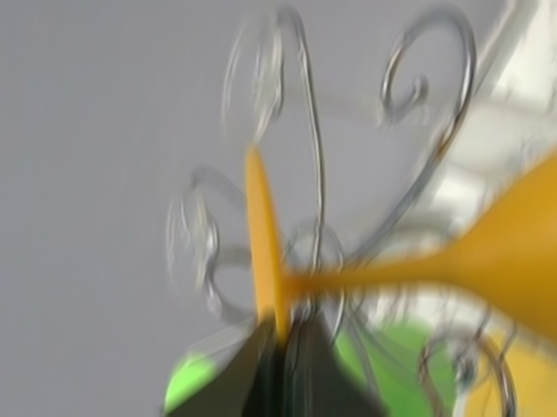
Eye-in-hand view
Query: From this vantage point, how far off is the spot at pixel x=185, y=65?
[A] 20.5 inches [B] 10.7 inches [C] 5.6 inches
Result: A
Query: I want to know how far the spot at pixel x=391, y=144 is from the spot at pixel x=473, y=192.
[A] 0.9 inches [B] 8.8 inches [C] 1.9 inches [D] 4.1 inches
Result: D
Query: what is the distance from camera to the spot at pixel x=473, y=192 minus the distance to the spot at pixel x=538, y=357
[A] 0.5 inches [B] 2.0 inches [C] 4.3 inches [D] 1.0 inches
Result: C
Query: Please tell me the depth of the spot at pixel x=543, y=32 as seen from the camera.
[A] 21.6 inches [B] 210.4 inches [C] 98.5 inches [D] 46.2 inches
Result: A
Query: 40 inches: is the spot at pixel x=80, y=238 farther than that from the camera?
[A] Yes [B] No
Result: B
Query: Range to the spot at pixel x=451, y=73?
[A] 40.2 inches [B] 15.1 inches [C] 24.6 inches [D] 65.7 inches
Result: C
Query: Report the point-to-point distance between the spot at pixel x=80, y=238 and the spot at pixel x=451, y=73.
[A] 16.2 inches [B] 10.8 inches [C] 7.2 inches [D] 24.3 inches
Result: A
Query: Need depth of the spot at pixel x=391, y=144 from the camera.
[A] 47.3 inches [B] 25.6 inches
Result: B
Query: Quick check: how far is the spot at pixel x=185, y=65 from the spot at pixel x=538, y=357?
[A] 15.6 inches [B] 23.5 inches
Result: A
